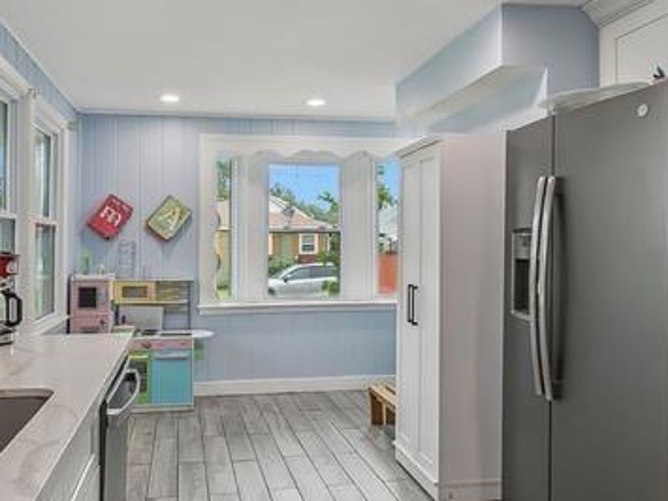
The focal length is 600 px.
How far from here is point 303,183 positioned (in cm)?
545

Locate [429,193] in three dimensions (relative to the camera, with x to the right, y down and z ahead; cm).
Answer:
(49, -30, 319)

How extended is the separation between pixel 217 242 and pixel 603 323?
144 inches

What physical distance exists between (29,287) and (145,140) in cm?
218

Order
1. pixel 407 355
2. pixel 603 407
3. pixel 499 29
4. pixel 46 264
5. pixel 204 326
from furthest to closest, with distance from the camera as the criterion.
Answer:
pixel 204 326 → pixel 46 264 → pixel 407 355 → pixel 499 29 → pixel 603 407

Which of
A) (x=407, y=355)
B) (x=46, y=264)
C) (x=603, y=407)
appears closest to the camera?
(x=603, y=407)

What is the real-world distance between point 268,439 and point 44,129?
104 inches

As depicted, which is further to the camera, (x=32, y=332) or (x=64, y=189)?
(x=64, y=189)

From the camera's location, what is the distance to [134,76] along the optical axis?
12.9ft

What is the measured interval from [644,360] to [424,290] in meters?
1.35

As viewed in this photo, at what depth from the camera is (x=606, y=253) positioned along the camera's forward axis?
7.05 feet

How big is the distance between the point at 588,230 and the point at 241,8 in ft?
5.94

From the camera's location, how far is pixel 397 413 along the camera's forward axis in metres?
3.66

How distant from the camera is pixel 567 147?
2.34 m

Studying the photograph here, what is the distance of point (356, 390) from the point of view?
5395mm

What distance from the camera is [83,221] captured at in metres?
4.92

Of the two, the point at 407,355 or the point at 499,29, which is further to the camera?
the point at 407,355

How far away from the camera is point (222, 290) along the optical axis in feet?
17.4

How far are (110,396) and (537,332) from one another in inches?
62.7

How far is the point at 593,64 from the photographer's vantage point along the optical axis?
2988 mm

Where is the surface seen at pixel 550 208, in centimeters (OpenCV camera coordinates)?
(81, -16, 234)

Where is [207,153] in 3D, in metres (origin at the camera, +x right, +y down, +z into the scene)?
(-1.11, -0.84, 5.14)
